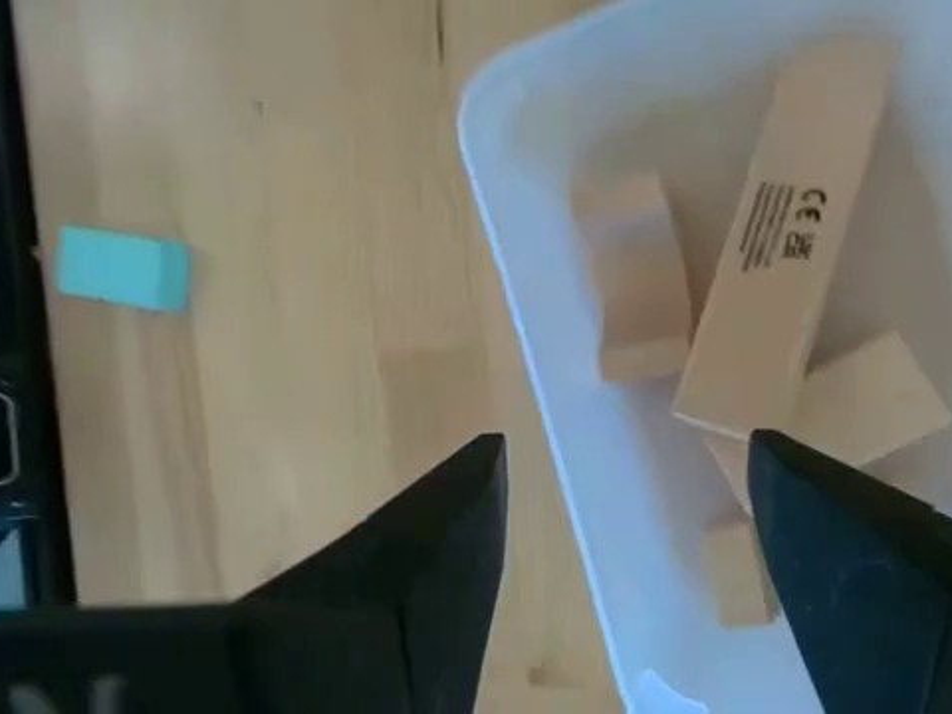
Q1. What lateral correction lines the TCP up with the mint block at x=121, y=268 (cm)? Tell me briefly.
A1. 20.9 centimetres to the left, roughly.

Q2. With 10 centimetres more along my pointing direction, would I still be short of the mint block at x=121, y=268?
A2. Yes

